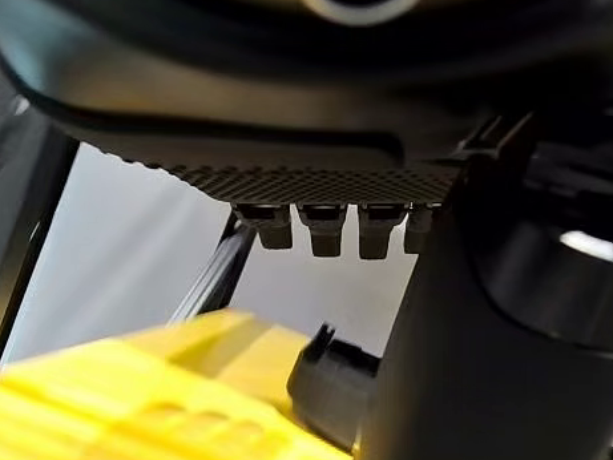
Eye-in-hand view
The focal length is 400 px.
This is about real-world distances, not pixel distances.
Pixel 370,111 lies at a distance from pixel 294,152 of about 0.016 m.
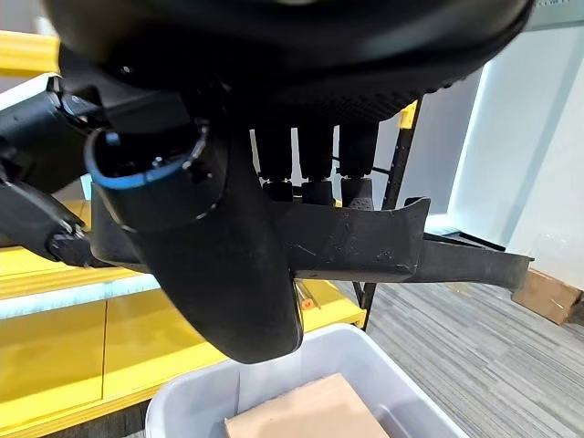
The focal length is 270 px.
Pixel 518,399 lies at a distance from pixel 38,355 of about 1.485 m.
